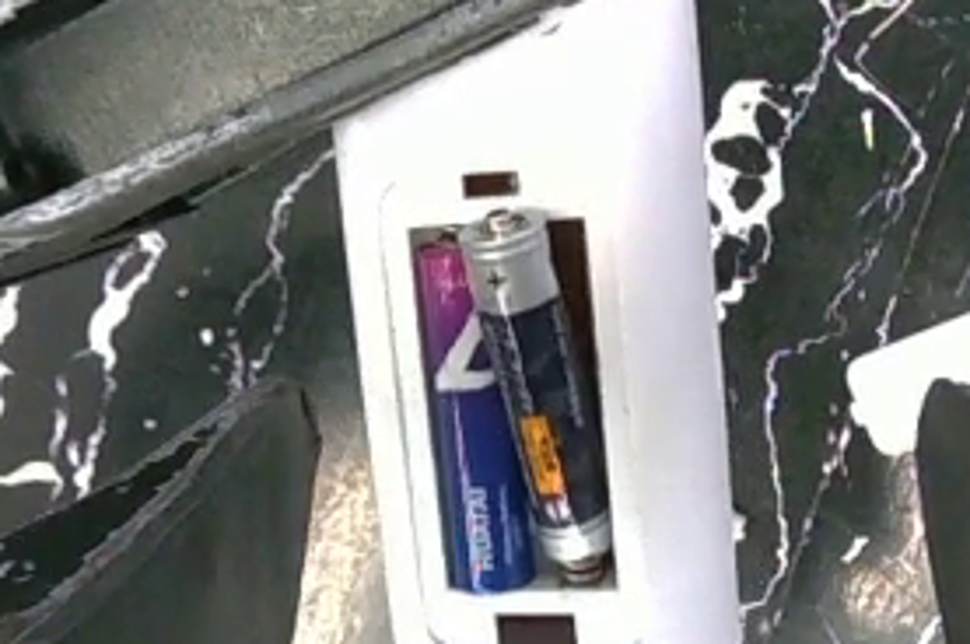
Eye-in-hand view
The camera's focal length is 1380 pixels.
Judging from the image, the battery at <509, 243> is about 5 centimetres long.
